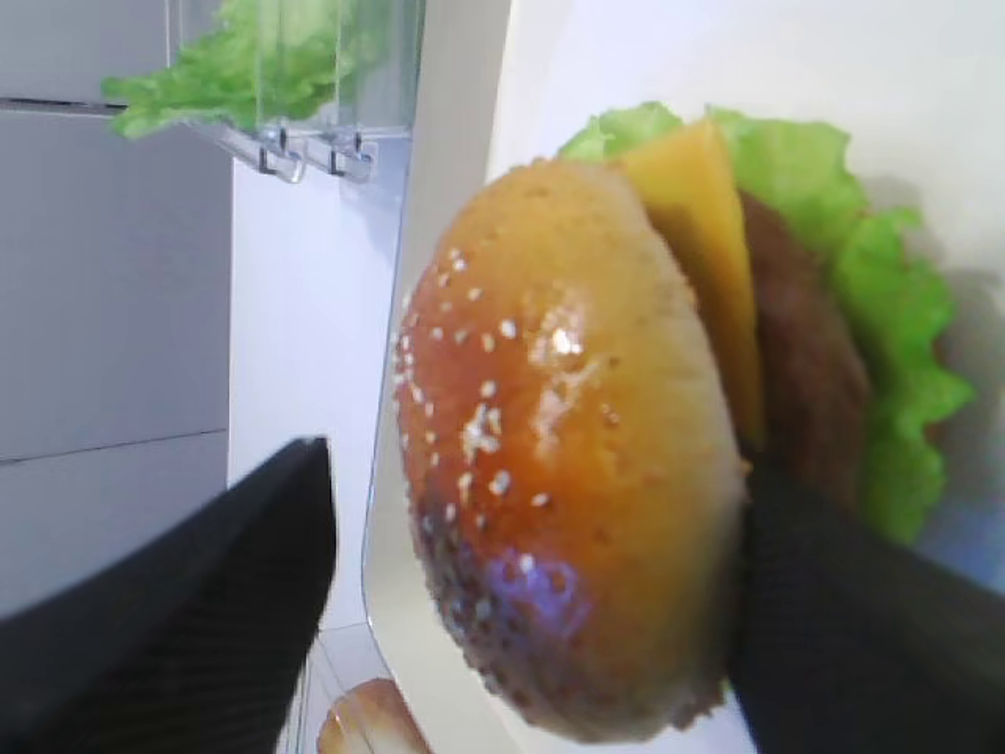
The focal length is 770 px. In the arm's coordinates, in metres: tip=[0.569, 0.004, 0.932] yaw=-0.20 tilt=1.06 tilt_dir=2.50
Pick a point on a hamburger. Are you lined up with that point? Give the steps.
Hamburger: pixel (581, 439)
Spot straight below the gripper: (510, 518)
Gap right in the image ≈ 0.030 m
Gap up in the image ≈ 0.016 m
Image right, in the arm's axes = (cos(yaw), sin(yaw)) = (cos(-0.20), sin(-0.20)) = (0.980, -0.199)
Image up, in the arm's axes = (-sin(yaw), cos(yaw)) = (0.199, 0.980)
Move = gap right × image right + gap up × image up = 0.030 × (0.980, -0.199) + 0.016 × (0.199, 0.980) = (0.033, 0.010) m
Goal = tip + move = (0.569, 0.004) + (0.033, 0.010) = (0.602, 0.014) m
Length of the move = √(0.033² + 0.010²) = 0.034 m
Lined up (within 0.02 m)? 0.034 ≥ 0.02, so no
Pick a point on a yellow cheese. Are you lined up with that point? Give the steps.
Yellow cheese: pixel (699, 236)
Spot straight below the gripper: (510, 518)
Gap right in the image ≈ 0.024 m
Gap up in the image ≈ 0.043 m
Image right, in the arm's axes = (cos(yaw), sin(yaw)) = (cos(-0.20), sin(-0.20)) = (0.980, -0.199)
Image up, in the arm's axes = (-sin(yaw), cos(yaw)) = (0.199, 0.980)
Move = gap right × image right + gap up × image up = 0.024 × (0.980, -0.199) + 0.043 × (0.199, 0.980) = (0.032, 0.037) m
Goal = tip + move = (0.569, 0.004) + (0.032, 0.037) = (0.601, 0.041) m
Length of the move = √(0.032² + 0.037²) = 0.049 m
Lined up (within 0.02 m)? 0.049 ≥ 0.02, so no
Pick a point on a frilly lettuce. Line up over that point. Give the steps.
Frilly lettuce: pixel (895, 316)
Spot straight below the gripper: (510, 518)
Gap right in the image ≈ 0.032 m
Gap up in the image ≈ 0.032 m
Image right, in the arm's axes = (cos(yaw), sin(yaw)) = (cos(-0.20), sin(-0.20)) = (0.980, -0.199)
Image up, in the arm's axes = (-sin(yaw), cos(yaw)) = (0.199, 0.980)
Move = gap right × image right + gap up × image up = 0.032 × (0.980, -0.199) + 0.032 × (0.199, 0.980) = (0.038, 0.025) m
Goal = tip + move = (0.569, 0.004) + (0.038, 0.025) = (0.607, 0.029) m
Length of the move = √(0.038² + 0.025²) = 0.045 m
Already lined up (within 0.02 m)? 0.045 ≥ 0.02, so no
